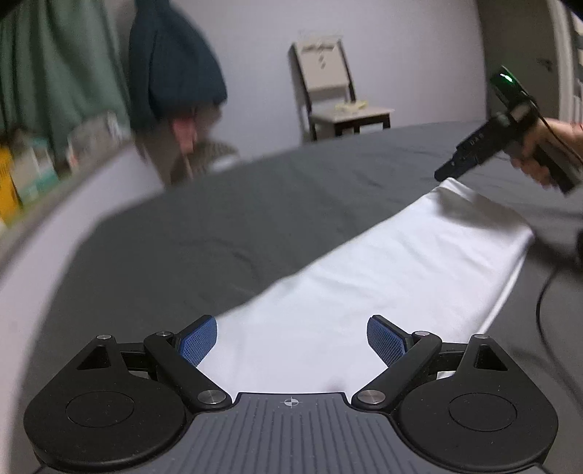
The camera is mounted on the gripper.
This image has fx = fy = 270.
- closest to cam between the spot at (x=415, y=263) and the spot at (x=127, y=244)?
- The spot at (x=415, y=263).
- Which of the spot at (x=378, y=55) or the spot at (x=259, y=307) is the shorter distance from the camera?
- The spot at (x=259, y=307).
- Please report the distance between the lens and the spot at (x=505, y=132). (in cm) No need to be exact.
- Around 23 cm.
- How far off is the spot at (x=63, y=216) from whoever took this picture (cm)? No need to be exact.
- Around 47 cm.
- please estimate depth for the spot at (x=165, y=127)
(in cm) No need to be exact.
- Around 137 cm.
